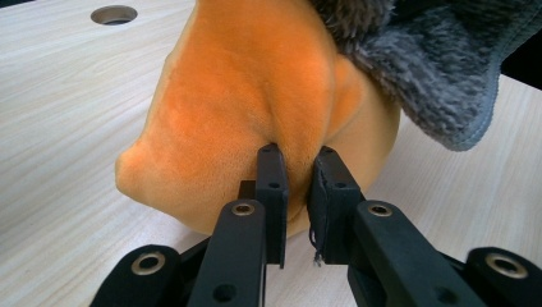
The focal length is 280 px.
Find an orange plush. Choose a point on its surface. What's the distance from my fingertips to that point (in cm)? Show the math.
Where the fingertips would meet: at (294, 171), depth ~ 11.4 cm
Orange plush: at (260, 86), depth ~ 9.7 cm
Ahead = object depth - fingertip depth = 9.7 - 11.4 = -1.7 cm
Right of the fingertips ~ -1.3 cm
Down from the fingertips ~ -3.1 cm
Total distance = sqrt(ahead**2 + right**2 + down**2) = sqrt((-1.7)**2 + (-1.3)**2 + (-3.1)**2) = 3.8 cm
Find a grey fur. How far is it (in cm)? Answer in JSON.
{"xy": [431, 55], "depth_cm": 11.2}
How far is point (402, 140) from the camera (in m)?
0.234
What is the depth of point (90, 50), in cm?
27.3
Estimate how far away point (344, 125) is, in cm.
10.5
